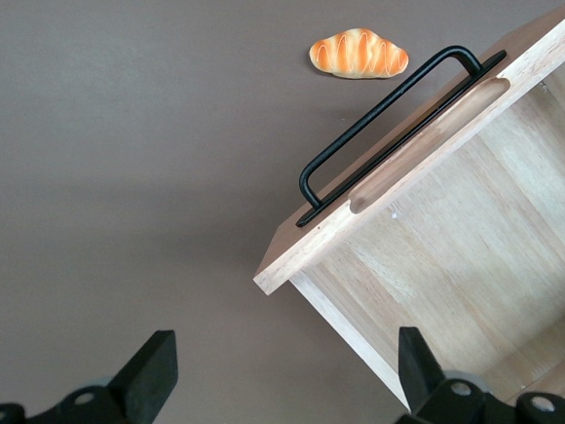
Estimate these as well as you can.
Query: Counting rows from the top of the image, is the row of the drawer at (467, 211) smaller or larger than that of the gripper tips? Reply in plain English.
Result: The row number is smaller for the drawer at (467, 211).
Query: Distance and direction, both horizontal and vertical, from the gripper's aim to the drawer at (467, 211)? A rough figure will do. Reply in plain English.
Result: Move the gripper 6 inches right and 0 inches up.
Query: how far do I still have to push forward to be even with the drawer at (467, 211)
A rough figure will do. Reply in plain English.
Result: Around 8 inches forward.
